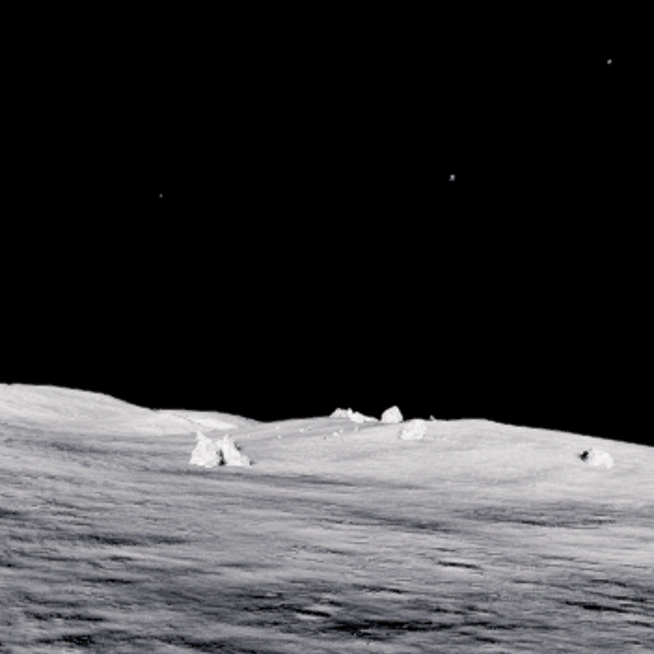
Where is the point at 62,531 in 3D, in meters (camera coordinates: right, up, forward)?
(-9.29, -7.67, 22.73)

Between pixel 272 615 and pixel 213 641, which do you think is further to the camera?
pixel 272 615

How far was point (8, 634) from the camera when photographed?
11.4 metres

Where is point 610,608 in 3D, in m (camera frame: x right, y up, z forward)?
(8.23, -8.30, 15.39)

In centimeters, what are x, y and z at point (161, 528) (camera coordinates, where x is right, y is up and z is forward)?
(-656, -850, 2506)

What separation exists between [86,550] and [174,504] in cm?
1334

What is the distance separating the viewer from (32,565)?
1711 centimetres

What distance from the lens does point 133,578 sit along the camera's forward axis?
16.2 metres

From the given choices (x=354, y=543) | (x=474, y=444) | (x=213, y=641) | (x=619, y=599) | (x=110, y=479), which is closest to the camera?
(x=213, y=641)

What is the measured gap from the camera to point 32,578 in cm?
1565

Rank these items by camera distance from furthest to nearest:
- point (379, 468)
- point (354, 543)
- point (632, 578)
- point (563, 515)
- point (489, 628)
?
1. point (379, 468)
2. point (563, 515)
3. point (354, 543)
4. point (632, 578)
5. point (489, 628)

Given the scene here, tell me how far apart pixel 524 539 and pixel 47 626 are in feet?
74.4

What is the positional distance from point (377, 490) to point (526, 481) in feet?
62.1

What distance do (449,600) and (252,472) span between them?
43.2m

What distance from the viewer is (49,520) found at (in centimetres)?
2507

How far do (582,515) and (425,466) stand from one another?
82.5 ft

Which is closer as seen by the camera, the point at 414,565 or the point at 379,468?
the point at 414,565

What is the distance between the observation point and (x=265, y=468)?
199 ft

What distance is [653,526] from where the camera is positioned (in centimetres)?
3635

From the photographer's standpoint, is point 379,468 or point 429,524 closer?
point 429,524

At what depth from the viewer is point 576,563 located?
73.9 feet

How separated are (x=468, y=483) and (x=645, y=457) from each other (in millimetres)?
31402

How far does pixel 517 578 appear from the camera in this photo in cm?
1902
